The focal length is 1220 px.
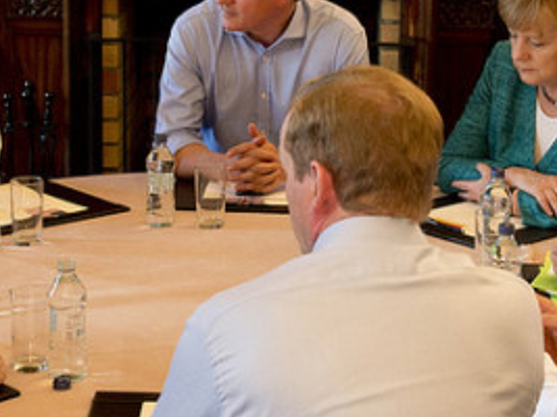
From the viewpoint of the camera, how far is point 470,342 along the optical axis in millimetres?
1255

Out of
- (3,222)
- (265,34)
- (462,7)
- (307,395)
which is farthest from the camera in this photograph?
(462,7)

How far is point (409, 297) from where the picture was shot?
49.4 inches

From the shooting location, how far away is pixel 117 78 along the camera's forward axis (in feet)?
16.4

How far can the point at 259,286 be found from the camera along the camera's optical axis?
1.26 m

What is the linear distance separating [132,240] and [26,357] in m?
0.73

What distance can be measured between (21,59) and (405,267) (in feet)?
12.3

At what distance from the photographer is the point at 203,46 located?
11.1 feet

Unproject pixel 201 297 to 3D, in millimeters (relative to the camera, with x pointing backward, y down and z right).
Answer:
(-2140, 156, -136)

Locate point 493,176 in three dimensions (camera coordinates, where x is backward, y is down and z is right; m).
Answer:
(-2.82, -0.07, 0.49)

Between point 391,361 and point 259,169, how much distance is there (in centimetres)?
175

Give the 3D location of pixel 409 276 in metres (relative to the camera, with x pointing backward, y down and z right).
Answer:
(-1.28, 0.07, 0.14)

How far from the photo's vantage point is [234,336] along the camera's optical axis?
1221 millimetres

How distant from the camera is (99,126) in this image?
4992 millimetres

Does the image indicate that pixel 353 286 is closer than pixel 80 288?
Yes

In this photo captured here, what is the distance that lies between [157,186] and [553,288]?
91 cm

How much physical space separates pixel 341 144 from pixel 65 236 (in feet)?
4.36

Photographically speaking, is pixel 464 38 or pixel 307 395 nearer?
pixel 307 395

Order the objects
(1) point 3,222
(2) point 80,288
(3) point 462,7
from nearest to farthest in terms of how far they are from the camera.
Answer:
1. (2) point 80,288
2. (1) point 3,222
3. (3) point 462,7

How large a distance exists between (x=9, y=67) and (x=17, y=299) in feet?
9.68

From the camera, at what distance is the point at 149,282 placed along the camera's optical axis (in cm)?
223

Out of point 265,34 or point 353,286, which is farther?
point 265,34

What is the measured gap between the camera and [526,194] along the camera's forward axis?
8.99 ft
